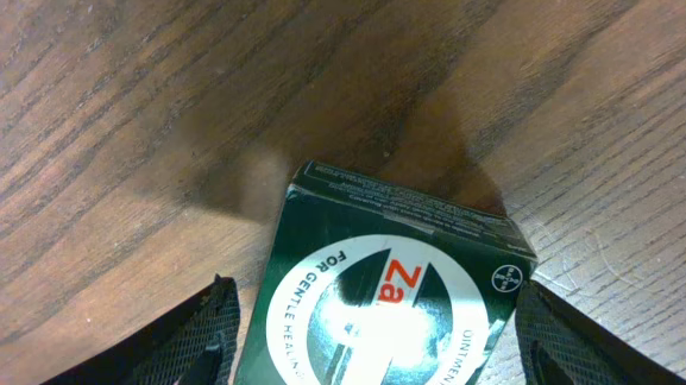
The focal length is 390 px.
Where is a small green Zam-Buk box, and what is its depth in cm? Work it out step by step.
Pixel: (400, 267)
Opposite edges: (266, 270), (498, 335)
Size in pixels = √((498 - 266)² + (335 - 270)²) = 241 px
Actual size ≈ 6.0 cm
Distance from the camera = focal length × actual size / size in pixels = 390 × 6.0 / 241 = 9.7 cm
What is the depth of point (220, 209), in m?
0.12
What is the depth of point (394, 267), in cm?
9.2
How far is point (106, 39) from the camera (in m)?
0.11
